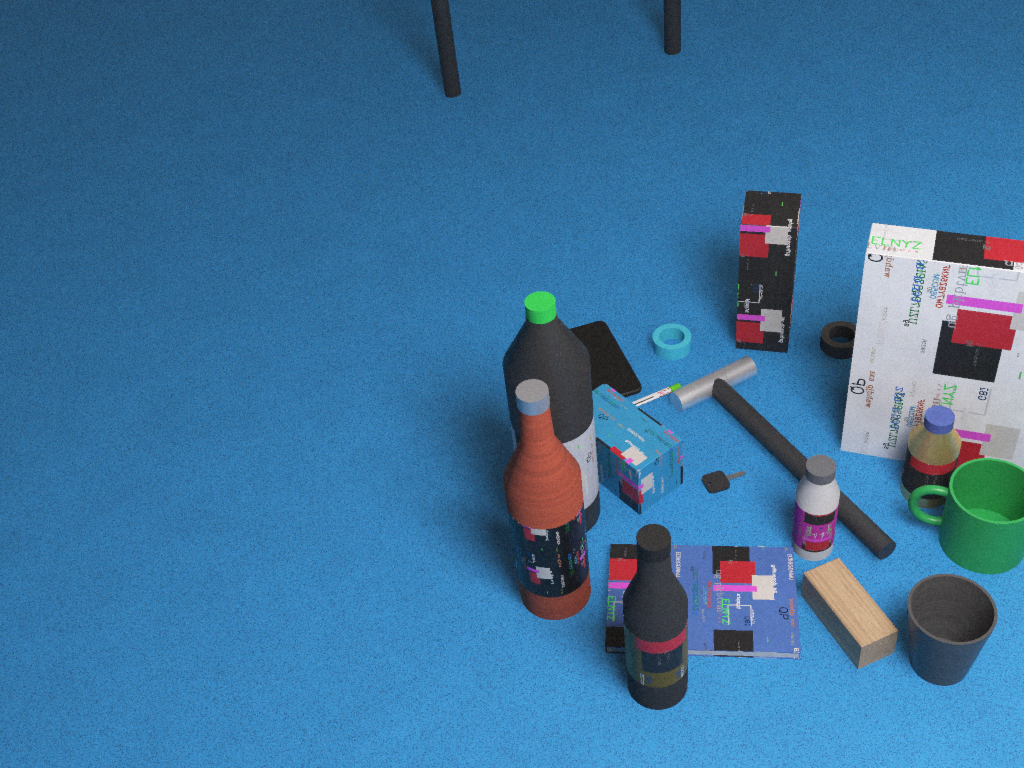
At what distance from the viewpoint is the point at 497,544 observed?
1.391m

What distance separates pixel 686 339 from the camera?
157.4 cm

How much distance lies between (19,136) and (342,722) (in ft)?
4.377

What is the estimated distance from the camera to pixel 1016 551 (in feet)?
4.205

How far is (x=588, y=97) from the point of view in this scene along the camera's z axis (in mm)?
2038

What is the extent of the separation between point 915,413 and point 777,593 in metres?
0.258

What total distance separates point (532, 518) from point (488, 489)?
25.6cm

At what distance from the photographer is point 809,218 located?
5.761ft

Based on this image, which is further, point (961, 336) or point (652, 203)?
point (652, 203)

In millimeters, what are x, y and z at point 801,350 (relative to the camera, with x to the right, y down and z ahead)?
(363, -42, 1567)

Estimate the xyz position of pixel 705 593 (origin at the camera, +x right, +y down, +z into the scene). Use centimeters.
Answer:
(20.2, 21.8, 130.4)

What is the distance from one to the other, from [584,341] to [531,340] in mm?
397

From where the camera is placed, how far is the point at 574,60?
212.7 cm

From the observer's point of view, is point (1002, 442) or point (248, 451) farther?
point (248, 451)

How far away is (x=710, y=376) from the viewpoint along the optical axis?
151.2 cm

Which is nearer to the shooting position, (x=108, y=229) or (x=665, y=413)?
(x=665, y=413)

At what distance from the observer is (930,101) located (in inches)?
76.22

